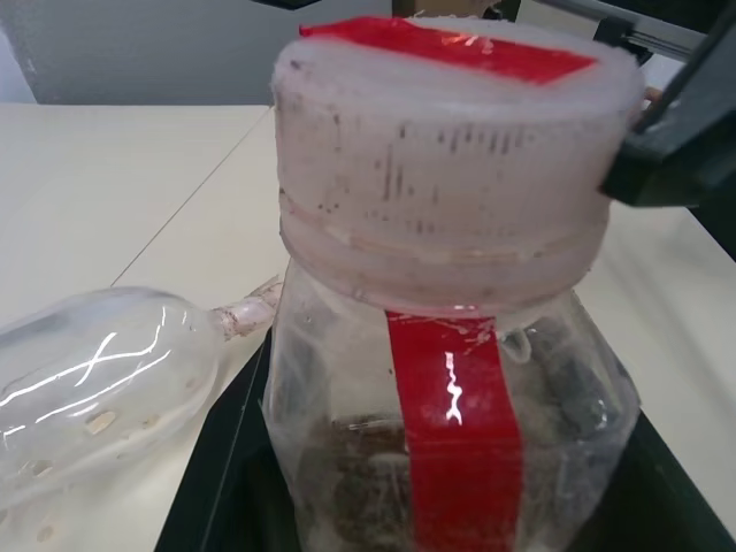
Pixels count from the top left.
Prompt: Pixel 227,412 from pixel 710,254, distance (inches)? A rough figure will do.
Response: 14

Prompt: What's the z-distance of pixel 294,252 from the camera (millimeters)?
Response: 65

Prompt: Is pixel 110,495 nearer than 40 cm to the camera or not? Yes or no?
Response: yes

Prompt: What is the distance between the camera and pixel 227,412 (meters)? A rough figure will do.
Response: 0.06

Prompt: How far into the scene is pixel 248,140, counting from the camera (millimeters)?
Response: 467

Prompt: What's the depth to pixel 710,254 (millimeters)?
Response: 300

